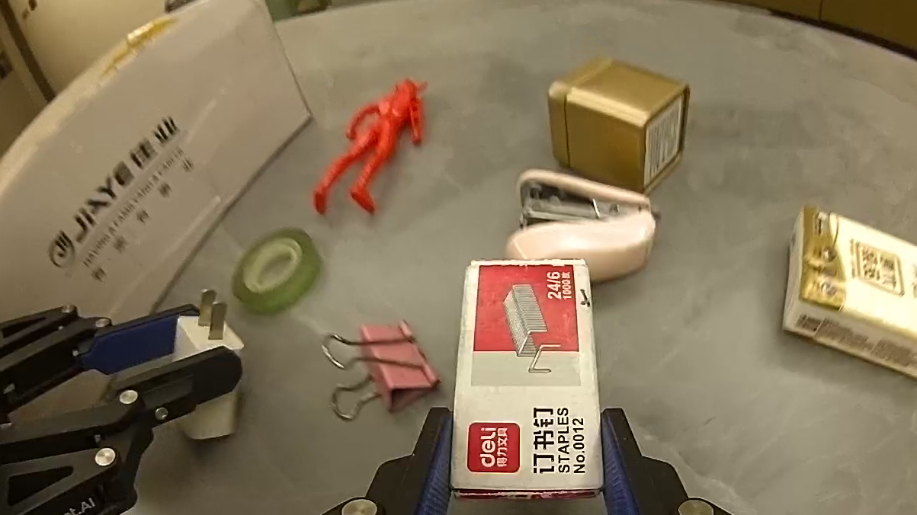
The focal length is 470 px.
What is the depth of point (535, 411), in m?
0.116
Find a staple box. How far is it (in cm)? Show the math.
Pixel: (524, 382)
Endpoints: (455, 379), (597, 379)
Apparent span = 597 − 455 = 142 px
Actual span ≈ 3.7 cm
Distance = focal length × actual span / apparent span = 470 × 3.7 / 142 = 12.2 cm
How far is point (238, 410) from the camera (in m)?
0.175
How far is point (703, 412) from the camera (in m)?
0.152
